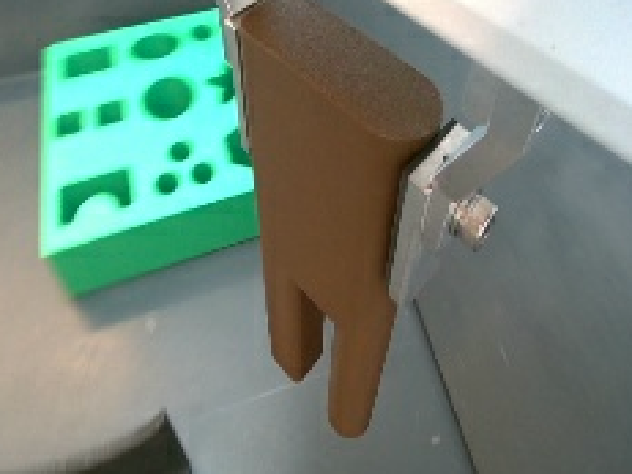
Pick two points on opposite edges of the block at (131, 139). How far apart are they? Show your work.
True size ≈ 22.7 cm
Edges: (108, 34), (159, 267)
Apparent size = √((159 − 108)² + (267 − 34)²) = 239 px
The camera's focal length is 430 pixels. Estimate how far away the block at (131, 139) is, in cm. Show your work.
Depth = focal length × true size ÷ apparent size = 430 × 22.7 ÷ 239 = 40.8 cm
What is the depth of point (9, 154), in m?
0.458
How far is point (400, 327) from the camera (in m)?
0.378
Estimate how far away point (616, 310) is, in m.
0.270
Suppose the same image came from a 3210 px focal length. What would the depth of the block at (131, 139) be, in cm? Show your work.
Depth = focal length × true size ÷ apparent size = 3210 × 22.7 ÷ 239 = 304.9 cm
